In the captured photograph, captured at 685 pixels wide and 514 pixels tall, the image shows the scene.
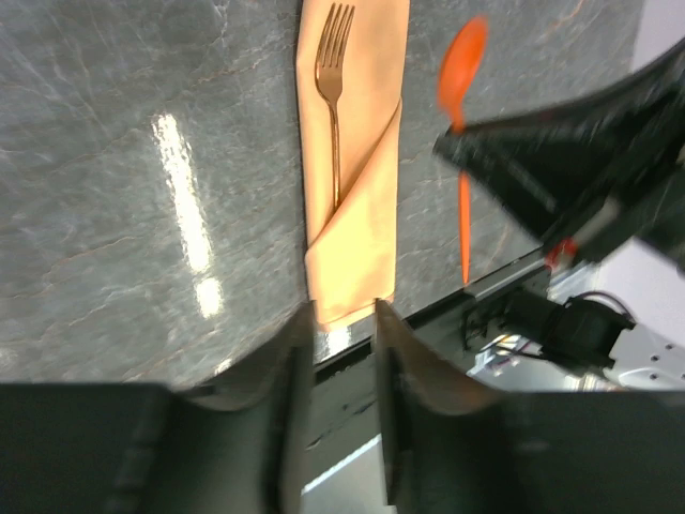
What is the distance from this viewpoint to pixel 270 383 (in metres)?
0.08

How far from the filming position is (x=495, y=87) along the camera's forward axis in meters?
0.42

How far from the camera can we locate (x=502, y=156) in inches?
8.75

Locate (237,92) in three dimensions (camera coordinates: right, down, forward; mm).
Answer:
(-71, -105, 264)

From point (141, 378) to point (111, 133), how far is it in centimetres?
16.1

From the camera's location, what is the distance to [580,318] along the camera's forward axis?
48.1 cm

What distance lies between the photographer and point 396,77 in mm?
318

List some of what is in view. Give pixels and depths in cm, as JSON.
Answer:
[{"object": "fork", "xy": [334, 75], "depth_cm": 29.0}]

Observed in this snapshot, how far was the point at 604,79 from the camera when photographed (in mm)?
558

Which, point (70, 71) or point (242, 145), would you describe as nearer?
point (70, 71)

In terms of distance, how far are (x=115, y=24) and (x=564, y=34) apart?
1.517ft

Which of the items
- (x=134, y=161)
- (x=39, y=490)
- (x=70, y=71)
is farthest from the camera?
(x=134, y=161)

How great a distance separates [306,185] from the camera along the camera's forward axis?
0.31 meters

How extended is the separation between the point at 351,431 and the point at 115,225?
316 mm

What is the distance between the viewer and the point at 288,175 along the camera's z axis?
0.31 metres

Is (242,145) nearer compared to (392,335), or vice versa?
(392,335)

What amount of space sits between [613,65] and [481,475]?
2.252ft

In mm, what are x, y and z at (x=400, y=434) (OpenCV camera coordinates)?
(10, 33, 78)
